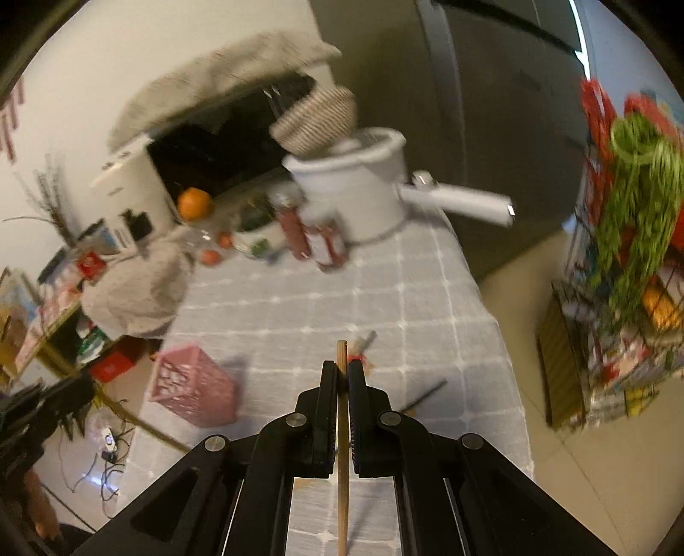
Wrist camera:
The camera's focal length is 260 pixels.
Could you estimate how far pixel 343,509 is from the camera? About 11.5 cm.
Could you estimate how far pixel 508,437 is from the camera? About 21.4 cm.
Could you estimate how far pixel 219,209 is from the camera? About 60.0 cm.
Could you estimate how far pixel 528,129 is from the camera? About 44.5 cm.
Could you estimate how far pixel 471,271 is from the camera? About 72.8 cm.
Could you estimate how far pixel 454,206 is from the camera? About 38.0 cm.
